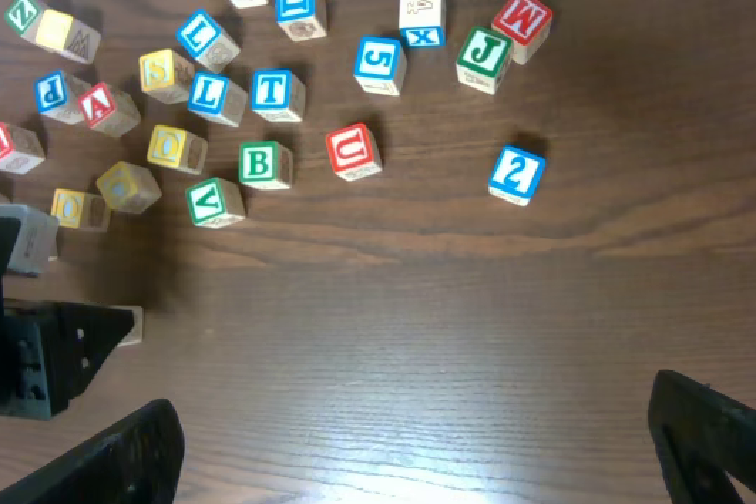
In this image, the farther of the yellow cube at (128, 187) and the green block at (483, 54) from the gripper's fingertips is the yellow cube.
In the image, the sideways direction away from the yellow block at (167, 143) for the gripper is right.
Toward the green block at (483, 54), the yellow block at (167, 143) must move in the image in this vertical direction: up.
